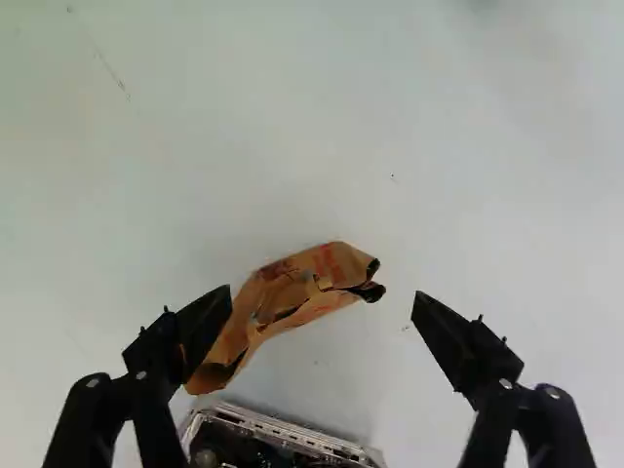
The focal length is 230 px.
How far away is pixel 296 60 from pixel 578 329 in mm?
1227

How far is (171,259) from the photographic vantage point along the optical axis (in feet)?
2.284

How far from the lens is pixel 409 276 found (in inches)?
27.78

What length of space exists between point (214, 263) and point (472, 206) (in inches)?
31.58

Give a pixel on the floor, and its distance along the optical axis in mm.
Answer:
(292, 116), 690 mm

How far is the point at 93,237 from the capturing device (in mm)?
690

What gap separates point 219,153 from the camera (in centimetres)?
69.0

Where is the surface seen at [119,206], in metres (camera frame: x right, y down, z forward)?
(-0.605, -0.121, 0.689)

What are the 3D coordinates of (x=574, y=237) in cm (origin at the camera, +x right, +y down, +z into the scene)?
(80.9, -2.9, 70.6)

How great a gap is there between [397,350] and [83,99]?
1.235 meters

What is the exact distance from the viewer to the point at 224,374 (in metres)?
0.371

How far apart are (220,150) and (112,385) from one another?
2.336 feet

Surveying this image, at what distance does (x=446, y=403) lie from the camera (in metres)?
0.719

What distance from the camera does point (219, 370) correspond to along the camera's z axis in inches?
14.79

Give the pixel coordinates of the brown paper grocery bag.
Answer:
[327,266]

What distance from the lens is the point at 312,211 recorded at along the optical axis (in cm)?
69.8
